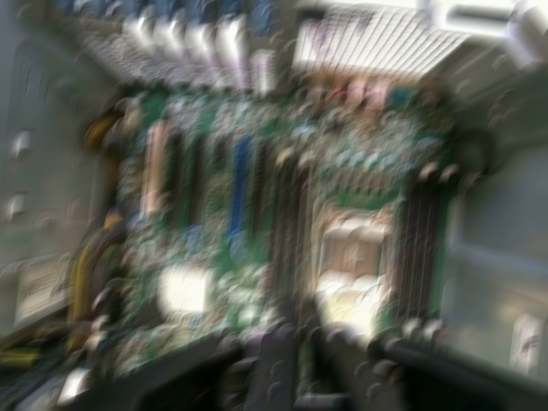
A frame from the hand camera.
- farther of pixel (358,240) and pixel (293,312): pixel (358,240)
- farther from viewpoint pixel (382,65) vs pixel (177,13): pixel (382,65)
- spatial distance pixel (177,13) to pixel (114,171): 17 cm
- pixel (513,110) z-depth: 25 cm
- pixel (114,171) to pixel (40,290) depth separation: 8 cm
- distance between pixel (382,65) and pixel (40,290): 31 cm
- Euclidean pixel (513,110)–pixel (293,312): 24 cm
